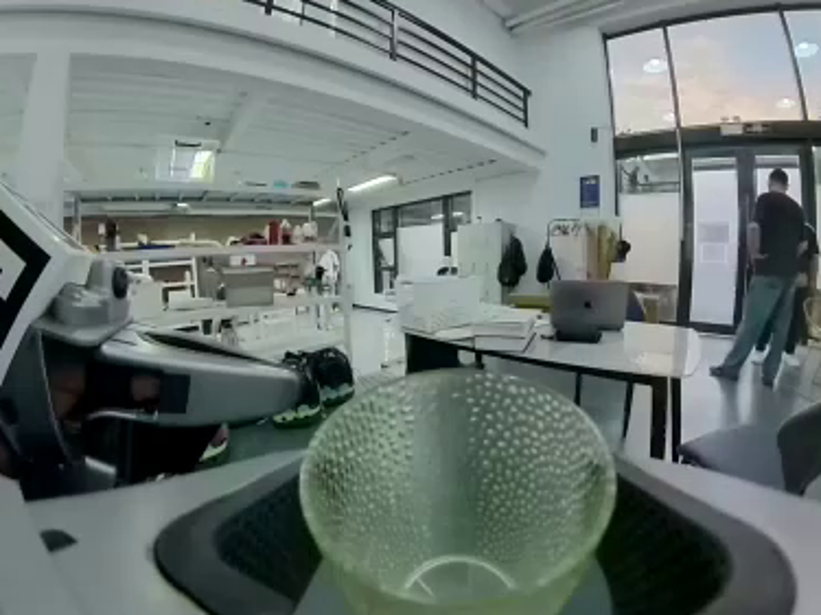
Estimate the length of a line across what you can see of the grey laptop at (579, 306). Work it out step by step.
Actual size ≈ 30.1 cm
Edges: (550, 306), (627, 306)
Apparent size = 627 - 550 = 77 px
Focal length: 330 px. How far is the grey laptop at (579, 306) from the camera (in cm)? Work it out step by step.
Depth = focal length · actual size / apparent size = 330 · 30.1 / 77 = 129.0 cm
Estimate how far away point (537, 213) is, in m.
5.056
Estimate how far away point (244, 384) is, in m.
0.138
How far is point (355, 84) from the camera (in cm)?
254.4
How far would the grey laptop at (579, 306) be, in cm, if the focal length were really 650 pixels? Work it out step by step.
Depth = focal length · actual size / apparent size = 650 · 30.1 / 77 = 254.1 cm
